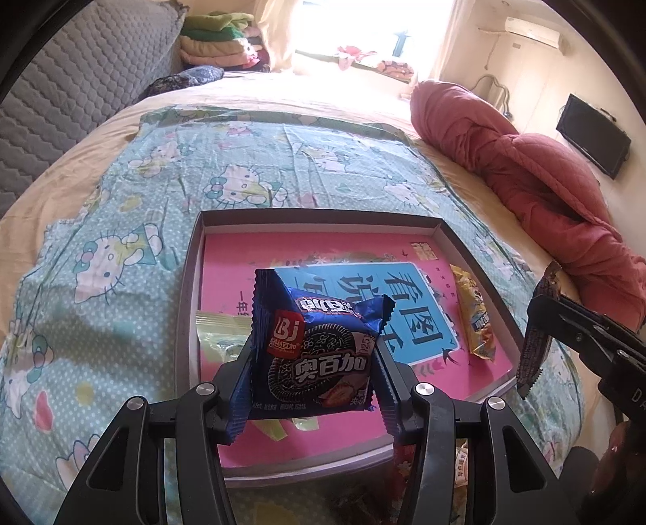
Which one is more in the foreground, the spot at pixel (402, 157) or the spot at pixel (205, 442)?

spot at pixel (205, 442)

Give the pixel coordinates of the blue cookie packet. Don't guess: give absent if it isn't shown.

(319, 351)

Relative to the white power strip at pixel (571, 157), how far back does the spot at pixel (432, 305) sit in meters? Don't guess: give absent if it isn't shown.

absent

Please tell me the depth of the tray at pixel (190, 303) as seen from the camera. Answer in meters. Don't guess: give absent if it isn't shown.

0.167

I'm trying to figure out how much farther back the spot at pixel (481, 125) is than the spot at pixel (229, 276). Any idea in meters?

0.339

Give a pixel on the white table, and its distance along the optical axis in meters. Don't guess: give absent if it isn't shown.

absent

